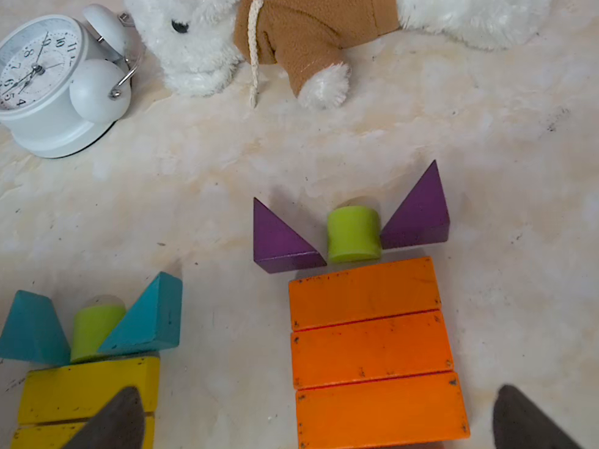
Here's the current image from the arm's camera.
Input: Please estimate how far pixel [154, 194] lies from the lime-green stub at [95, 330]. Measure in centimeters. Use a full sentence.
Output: Pixel [154, 194] and the lime-green stub at [95, 330] are 10.2cm apart.
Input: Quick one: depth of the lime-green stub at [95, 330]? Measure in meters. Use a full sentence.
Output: The distance from the camera to the lime-green stub at [95, 330] is 0.287m.
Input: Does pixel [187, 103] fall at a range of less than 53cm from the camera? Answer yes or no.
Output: yes
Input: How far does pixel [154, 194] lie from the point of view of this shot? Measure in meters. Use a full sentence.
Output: The distance between the lens and pixel [154, 194] is 0.332m.
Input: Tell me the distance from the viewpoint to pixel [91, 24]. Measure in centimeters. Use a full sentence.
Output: The estimated depth of pixel [91, 24] from the camera is 34.3cm.
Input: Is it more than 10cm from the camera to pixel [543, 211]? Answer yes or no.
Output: yes
